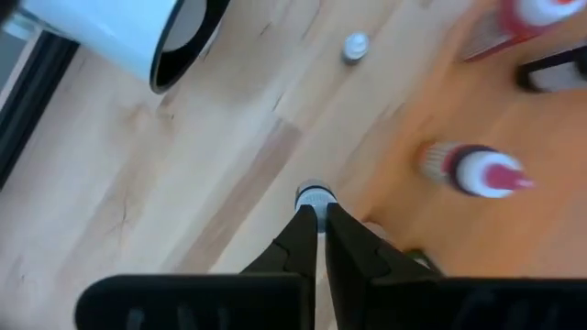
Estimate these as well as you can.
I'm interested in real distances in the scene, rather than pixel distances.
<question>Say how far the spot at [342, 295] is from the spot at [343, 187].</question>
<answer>8.1 inches.</answer>
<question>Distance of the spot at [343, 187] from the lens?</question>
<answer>11.0 inches.</answer>
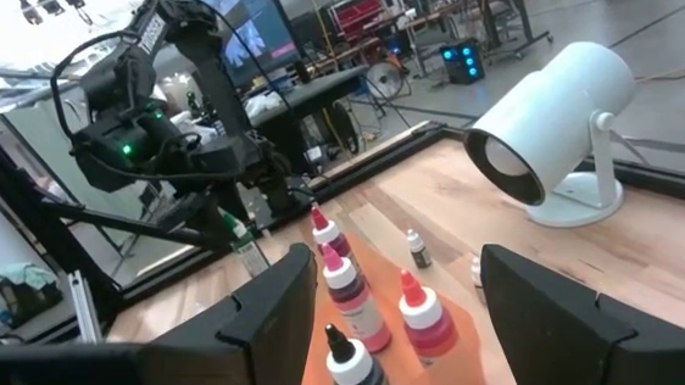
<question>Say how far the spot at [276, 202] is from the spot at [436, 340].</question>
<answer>22.0 inches.</answer>
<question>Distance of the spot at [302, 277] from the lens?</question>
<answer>3.4 inches.</answer>
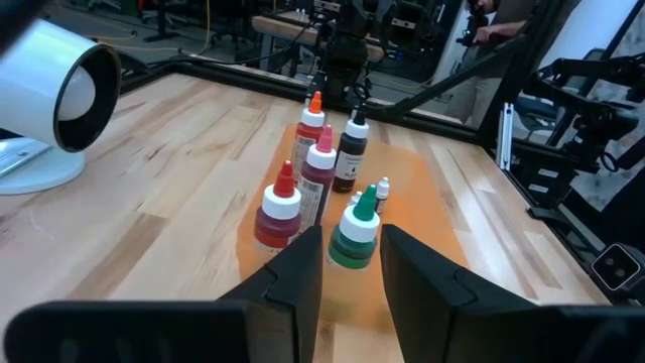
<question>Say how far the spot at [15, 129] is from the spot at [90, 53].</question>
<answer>3.6 inches.</answer>
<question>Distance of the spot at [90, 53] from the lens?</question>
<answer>11.3 inches.</answer>
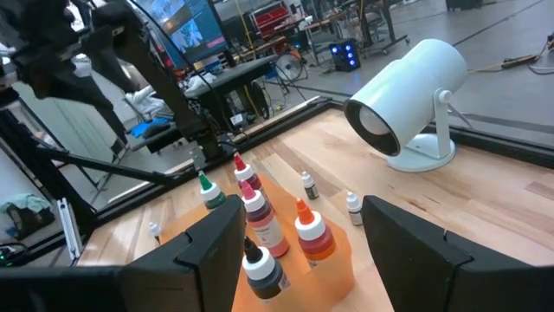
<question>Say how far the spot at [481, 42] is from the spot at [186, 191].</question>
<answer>150.1 inches.</answer>
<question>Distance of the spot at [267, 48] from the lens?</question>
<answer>157.8 inches.</answer>
